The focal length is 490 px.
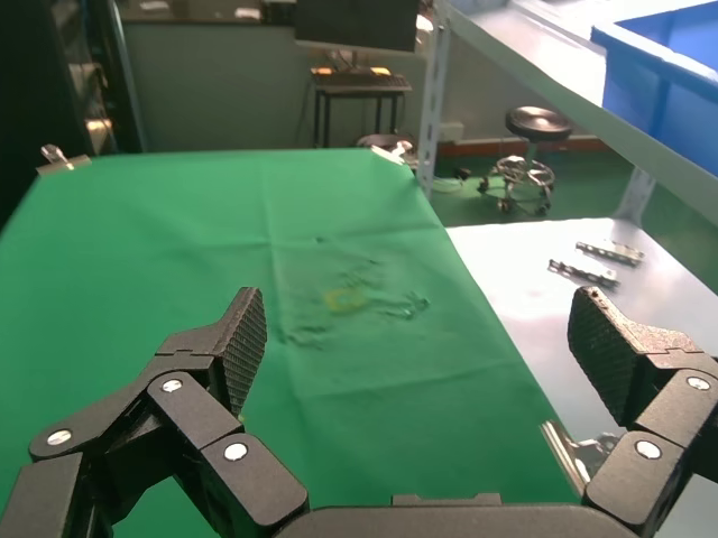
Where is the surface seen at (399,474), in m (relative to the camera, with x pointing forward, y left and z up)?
(0.386, -0.033, -0.164)

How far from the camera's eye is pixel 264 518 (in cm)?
6.9

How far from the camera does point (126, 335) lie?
1.587ft

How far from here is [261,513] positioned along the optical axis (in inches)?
2.76

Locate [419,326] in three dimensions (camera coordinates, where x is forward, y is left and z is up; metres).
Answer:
(0.513, -0.064, -0.061)

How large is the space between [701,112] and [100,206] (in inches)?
25.69

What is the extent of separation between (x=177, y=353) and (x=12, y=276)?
0.536 meters

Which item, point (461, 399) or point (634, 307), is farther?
point (634, 307)

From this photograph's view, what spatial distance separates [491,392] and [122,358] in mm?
344

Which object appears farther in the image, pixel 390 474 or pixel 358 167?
pixel 358 167

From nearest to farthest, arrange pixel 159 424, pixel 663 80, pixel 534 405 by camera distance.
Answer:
1. pixel 159 424
2. pixel 663 80
3. pixel 534 405

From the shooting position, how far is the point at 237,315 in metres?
0.132

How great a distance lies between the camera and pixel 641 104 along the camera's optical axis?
310 mm

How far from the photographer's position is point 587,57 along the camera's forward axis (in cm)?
45.4

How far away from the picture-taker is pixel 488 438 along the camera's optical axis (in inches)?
16.31

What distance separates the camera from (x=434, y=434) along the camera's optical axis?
1.364ft

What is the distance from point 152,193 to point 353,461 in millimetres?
475

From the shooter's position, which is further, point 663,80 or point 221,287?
point 221,287

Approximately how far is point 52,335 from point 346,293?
0.287m

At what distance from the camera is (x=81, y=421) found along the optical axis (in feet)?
0.308

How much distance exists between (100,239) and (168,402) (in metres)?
0.572

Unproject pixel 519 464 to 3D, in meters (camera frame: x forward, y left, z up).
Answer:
(0.397, -0.134, -0.163)

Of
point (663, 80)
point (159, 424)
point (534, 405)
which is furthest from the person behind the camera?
point (534, 405)
